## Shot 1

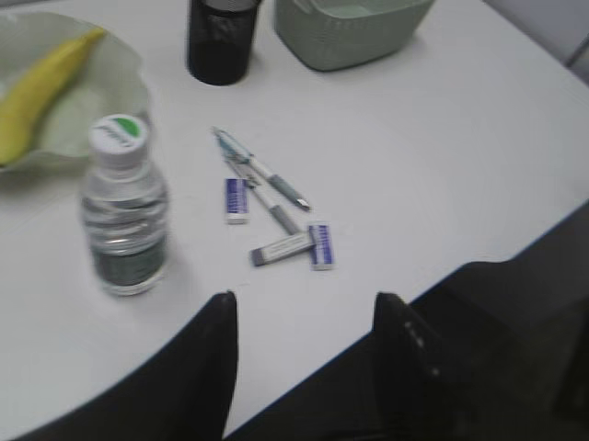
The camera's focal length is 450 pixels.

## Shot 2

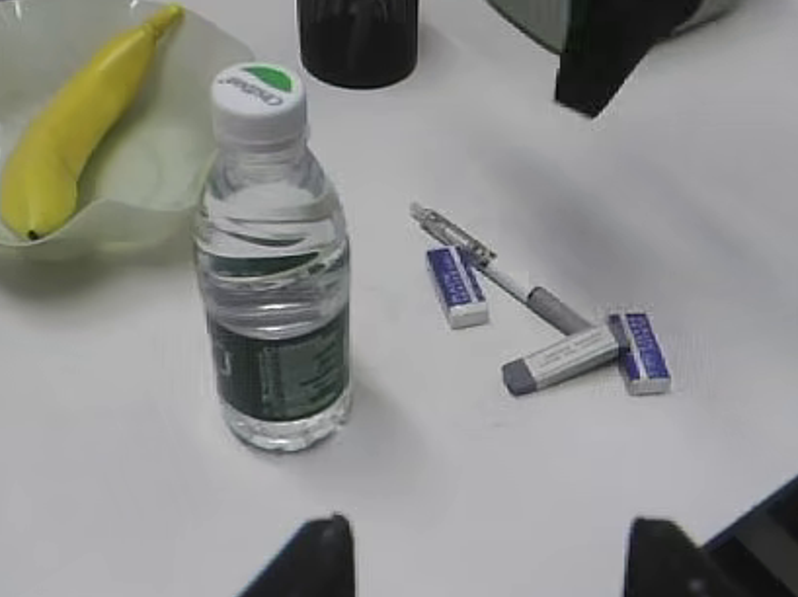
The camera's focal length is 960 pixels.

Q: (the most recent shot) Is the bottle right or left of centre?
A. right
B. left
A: B
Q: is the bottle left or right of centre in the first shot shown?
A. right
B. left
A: B
